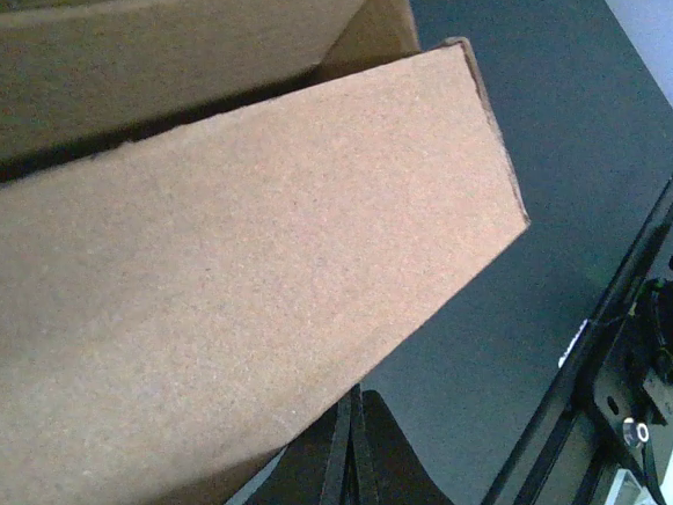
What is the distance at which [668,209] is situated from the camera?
0.368 meters

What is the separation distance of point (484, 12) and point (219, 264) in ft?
1.049

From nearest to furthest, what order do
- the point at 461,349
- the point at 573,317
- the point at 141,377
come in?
the point at 141,377
the point at 461,349
the point at 573,317

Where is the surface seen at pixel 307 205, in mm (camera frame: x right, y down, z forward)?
(-5, -8, 78)

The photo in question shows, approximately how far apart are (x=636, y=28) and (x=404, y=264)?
1.744 ft

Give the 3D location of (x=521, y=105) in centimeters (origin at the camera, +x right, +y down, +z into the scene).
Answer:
(12.3, -9.8, 30.0)

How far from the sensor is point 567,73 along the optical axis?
0.347 m

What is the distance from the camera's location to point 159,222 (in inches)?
2.55

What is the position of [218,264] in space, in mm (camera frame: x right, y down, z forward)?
(-18, 2, 68)

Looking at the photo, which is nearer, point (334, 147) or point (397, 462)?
point (397, 462)

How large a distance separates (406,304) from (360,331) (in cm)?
1.2

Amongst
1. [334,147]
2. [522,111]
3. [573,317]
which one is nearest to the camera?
[334,147]

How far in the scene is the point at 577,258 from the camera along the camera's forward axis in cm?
27.8

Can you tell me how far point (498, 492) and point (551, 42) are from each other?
12.85 inches

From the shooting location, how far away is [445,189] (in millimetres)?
97

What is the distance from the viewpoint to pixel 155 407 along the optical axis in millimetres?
61

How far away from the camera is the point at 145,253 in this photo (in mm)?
63

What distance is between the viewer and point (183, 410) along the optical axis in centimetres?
6.3

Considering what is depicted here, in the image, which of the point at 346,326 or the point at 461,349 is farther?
the point at 461,349

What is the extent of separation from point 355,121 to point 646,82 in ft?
1.548

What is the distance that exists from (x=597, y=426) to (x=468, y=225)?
0.200m

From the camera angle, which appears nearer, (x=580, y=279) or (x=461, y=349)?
(x=461, y=349)

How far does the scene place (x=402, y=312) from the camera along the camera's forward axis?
8.6 centimetres
